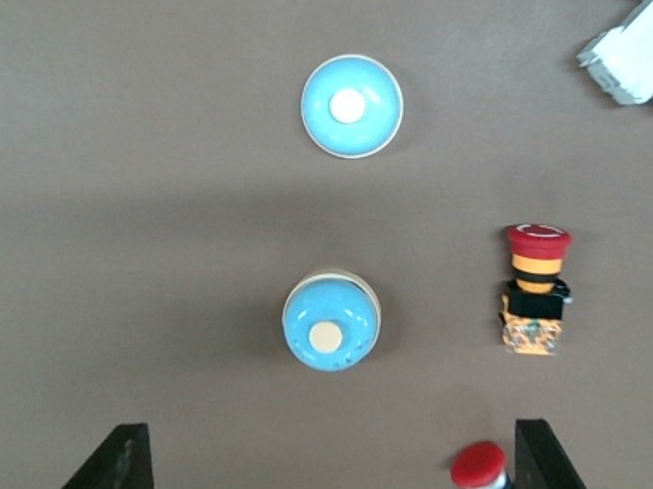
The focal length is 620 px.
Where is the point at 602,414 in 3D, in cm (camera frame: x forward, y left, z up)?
(40.8, -18.5, -11.4)

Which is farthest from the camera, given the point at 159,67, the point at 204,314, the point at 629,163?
the point at 204,314

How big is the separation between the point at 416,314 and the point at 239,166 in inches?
5.97

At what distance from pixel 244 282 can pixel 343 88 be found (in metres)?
0.149

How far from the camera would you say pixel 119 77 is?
405 mm

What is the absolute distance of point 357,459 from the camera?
0.437m

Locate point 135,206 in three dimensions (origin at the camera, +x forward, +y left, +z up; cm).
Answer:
(42.1, 12.6, 2.6)

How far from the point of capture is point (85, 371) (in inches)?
17.67

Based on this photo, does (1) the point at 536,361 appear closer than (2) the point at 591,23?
No

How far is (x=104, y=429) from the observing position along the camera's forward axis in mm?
456

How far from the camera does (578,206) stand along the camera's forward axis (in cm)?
38.4

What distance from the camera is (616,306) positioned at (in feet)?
1.288

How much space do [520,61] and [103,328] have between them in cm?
33.0

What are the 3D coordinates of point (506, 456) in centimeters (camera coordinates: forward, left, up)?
(42.3, -12.3, -14.5)

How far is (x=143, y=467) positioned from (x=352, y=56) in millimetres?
275

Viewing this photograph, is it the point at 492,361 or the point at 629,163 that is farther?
the point at 492,361

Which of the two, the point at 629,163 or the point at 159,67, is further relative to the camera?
the point at 159,67

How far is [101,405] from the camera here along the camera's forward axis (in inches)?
17.81

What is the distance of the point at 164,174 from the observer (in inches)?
16.31

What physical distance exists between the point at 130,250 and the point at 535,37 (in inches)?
11.71

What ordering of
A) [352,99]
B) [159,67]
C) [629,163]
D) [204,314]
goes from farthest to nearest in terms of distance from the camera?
[204,314] → [159,67] → [629,163] → [352,99]

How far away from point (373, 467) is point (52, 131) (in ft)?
1.030

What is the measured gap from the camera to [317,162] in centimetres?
40.1
